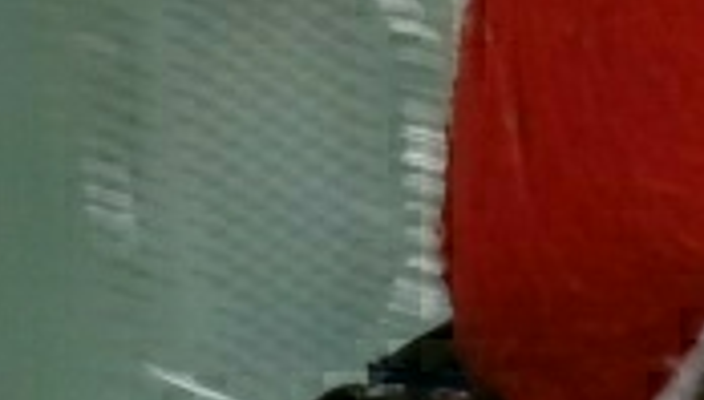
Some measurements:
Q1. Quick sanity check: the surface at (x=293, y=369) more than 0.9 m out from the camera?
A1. No

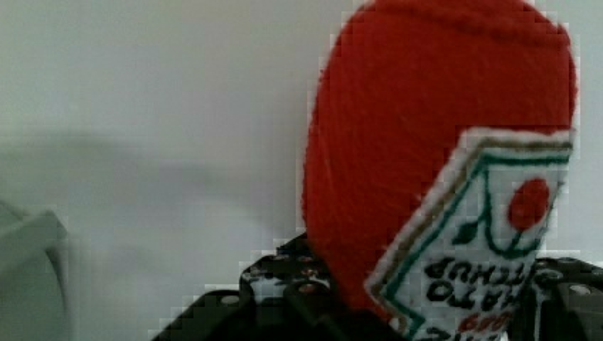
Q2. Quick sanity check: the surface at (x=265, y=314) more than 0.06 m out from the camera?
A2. Yes

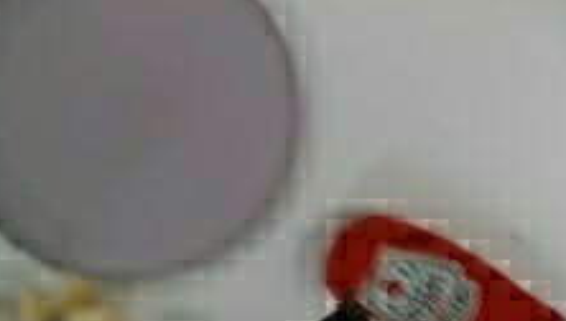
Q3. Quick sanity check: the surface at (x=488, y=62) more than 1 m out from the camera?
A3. No

